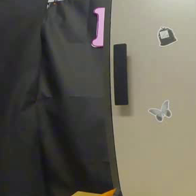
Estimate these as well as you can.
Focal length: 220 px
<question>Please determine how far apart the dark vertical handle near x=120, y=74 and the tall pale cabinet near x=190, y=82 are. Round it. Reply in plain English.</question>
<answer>In the real scene, the dark vertical handle near x=120, y=74 and the tall pale cabinet near x=190, y=82 are separated by 15 cm, point to point.</answer>
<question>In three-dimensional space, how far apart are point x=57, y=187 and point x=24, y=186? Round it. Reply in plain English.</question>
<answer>Point x=24, y=186 lies at a distance from point x=57, y=187 of about 19 cm.</answer>
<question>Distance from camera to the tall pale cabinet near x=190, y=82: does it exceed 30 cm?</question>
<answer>Yes.</answer>
